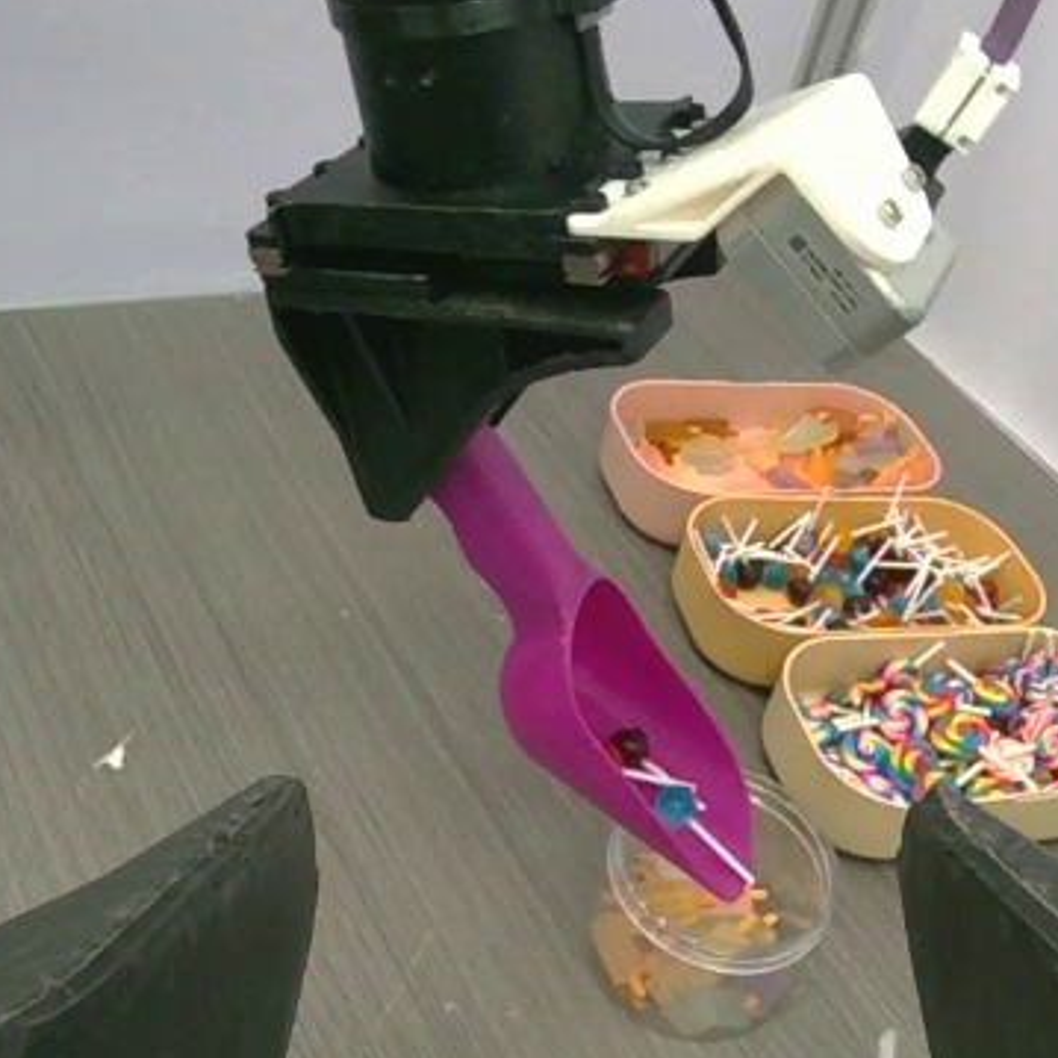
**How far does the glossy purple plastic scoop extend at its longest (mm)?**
160 mm

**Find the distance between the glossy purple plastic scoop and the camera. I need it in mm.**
368 mm

